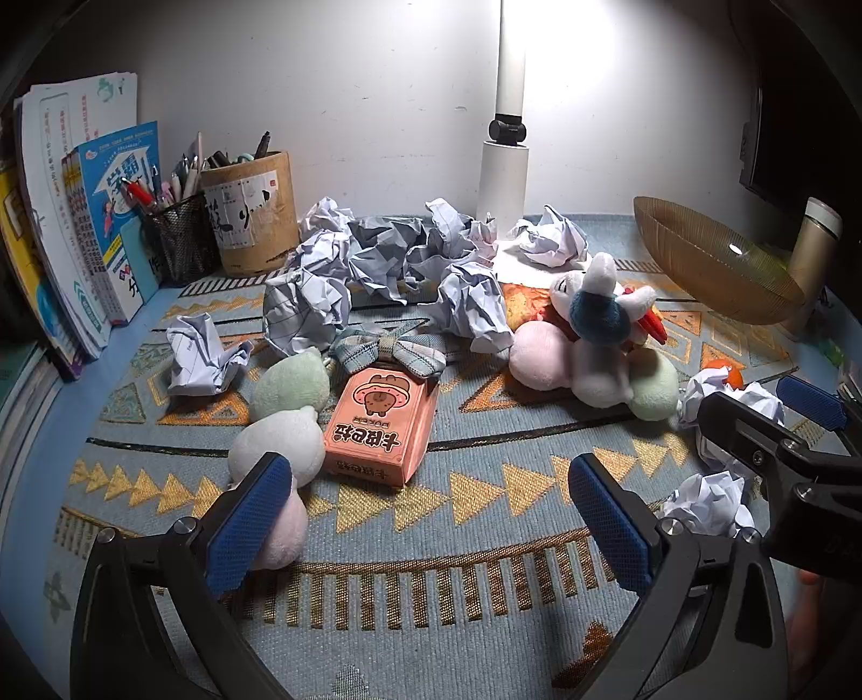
Q1. vertically in the picture, does the plaid bow go down or up to reach the pen holder located at 181,229?
A1. up

Q2. Is the orange carton located at 375,438 too wide for fingers limited to a 2 centimeters opening?
A2. yep

Q3. If the robot picked up the pen holder located at 181,229, which way would it have to carry it in the image to reach the pastel dumpling plush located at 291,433, down or up?
A3. down

Q4. From the camera's point of view, does the pen holder located at 181,229 need to move closer or farther to get to the plaid bow?
A4. closer

Q5. Moving the plaid bow toward the pen holder located at 181,229: is that a move to the left or to the right in this view?
A5. left

Q6. Measured from the orange carton located at 375,438, is the pen holder located at 181,229 up or down in the camera frame?
A6. up

Q7. Relative to the orange carton located at 375,438, which way is the pen holder located at 181,229 in the photo: right or left?
A7. left

